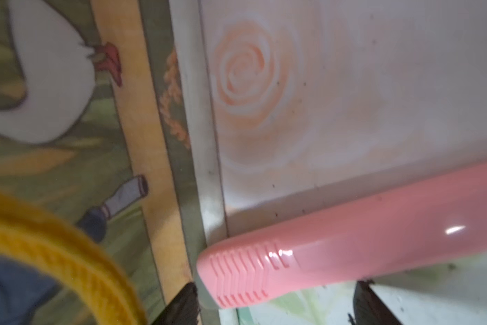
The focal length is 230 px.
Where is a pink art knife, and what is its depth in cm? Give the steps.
Position in the image: (379, 229)
Opposite edges: (379, 193), (398, 272)
Size in pixels = √((398 - 379)² + (272 - 193)²) = 81 px
Actual size ≈ 2.8 cm
Distance = focal length × actual size / size in pixels = 230 × 2.8 / 81 = 8.0 cm
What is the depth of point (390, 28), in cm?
7.1
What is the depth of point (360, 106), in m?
0.08
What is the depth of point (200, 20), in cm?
9.8
